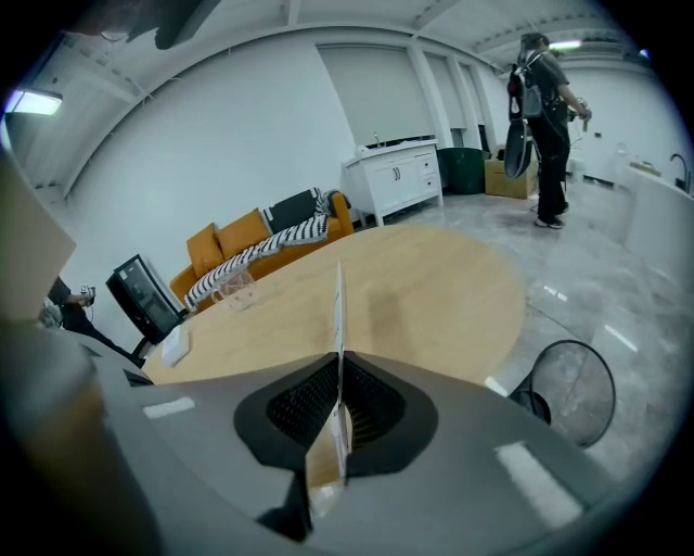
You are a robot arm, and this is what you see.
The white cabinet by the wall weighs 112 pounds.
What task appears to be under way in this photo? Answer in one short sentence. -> A gripper is holding a thin, flat item upright above a table.
Can you tell how far the white cabinet located at column 396, row 179 is from the camera in m? -> Around 1.51 m.
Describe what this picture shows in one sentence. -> A fisheye view from a gripper shows a thin item held over a wooden-topped table, in a white room with a sofa, a cabinet and people wearing or holding equipment.
What's the straight distance from the spot at column 210, row 281 over to the white cabinet located at column 396, row 179 in m? -> Around 1.99 m.
Distance of the spot at column 328, row 335 from camera < 0.5 m? -> Yes.
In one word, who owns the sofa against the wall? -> Unknown
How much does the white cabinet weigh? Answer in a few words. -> 112 pounds
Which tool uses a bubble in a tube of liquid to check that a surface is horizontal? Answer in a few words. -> A spirit level
